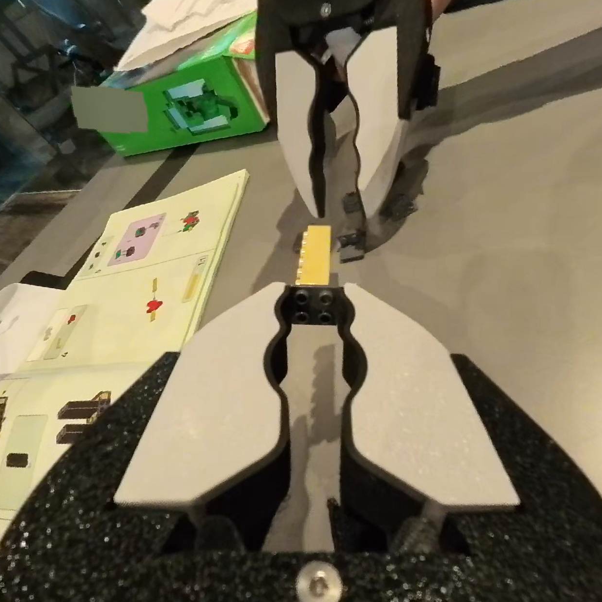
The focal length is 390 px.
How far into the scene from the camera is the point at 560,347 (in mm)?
165

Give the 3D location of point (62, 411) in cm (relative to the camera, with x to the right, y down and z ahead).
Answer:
(-14.6, 7.0, 24.4)

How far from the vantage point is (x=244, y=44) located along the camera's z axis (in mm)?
362

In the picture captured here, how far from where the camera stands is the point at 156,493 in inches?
2.51

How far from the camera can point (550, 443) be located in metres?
0.070

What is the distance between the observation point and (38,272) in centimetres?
45.1

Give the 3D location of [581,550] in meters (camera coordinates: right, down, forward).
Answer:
(0.041, 0.037, 0.054)

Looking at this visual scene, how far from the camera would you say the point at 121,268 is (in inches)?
14.52

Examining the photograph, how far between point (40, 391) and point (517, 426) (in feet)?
0.956

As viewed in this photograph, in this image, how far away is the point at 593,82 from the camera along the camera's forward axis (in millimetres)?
252

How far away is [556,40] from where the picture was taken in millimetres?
295

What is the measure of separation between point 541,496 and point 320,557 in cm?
3.9

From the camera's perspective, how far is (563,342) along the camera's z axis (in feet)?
0.542

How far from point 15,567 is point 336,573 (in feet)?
0.147

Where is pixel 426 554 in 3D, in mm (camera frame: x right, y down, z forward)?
(18, 37, 54)
